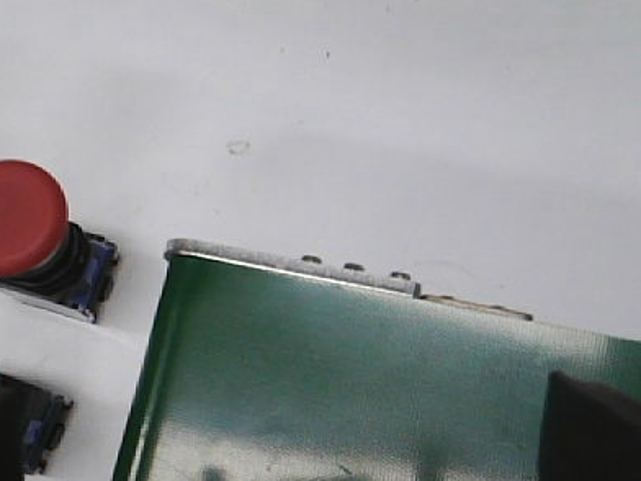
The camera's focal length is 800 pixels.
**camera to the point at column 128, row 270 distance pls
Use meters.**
I'd say 0.315m.

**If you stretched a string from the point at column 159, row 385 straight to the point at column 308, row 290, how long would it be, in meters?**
Estimated: 0.052m.

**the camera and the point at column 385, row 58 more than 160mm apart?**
Yes

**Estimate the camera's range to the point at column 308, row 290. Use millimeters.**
About 240mm.

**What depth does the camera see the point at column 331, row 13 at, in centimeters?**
Looks like 35.2cm.

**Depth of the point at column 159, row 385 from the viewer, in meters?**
The point at column 159, row 385 sits about 0.235m away.

